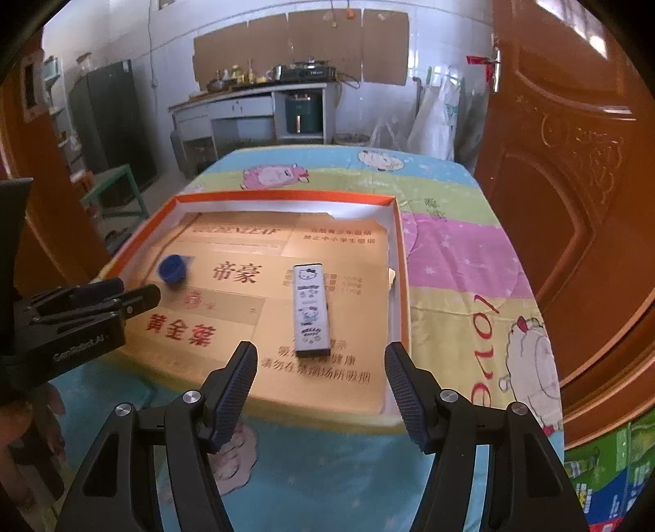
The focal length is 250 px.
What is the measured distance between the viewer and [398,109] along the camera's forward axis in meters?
1.526

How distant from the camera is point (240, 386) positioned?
0.292 feet

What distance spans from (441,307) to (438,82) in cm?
202.4

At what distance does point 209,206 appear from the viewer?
30.8cm

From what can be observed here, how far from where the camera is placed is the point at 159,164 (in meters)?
2.188

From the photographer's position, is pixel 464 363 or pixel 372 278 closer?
pixel 464 363

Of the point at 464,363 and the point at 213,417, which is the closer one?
the point at 213,417

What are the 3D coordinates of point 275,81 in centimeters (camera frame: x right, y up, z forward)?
(-29.3, 123.4, 118.9)

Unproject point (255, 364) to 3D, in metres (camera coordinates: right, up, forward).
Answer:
(-0.031, -0.039, 0.110)

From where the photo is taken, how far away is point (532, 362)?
6.14 inches

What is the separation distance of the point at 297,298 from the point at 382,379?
8.8cm

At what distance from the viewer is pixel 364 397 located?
155 mm

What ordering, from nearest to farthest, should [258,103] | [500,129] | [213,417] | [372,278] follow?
[213,417] < [372,278] < [500,129] < [258,103]

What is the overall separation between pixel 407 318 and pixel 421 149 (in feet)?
4.326

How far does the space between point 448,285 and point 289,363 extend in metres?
0.160

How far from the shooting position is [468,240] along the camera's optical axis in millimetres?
267

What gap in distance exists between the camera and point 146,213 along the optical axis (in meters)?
1.319
